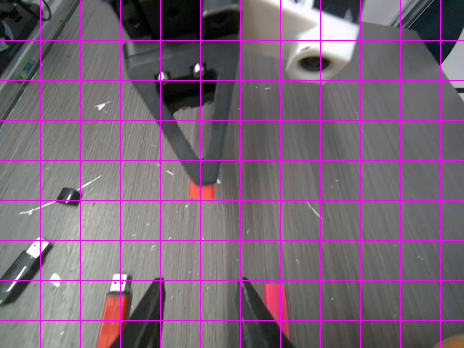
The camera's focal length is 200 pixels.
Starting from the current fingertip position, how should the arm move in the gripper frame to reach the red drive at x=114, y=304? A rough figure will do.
left 8 centimeters, down 7 centimeters, forward 4 centimeters
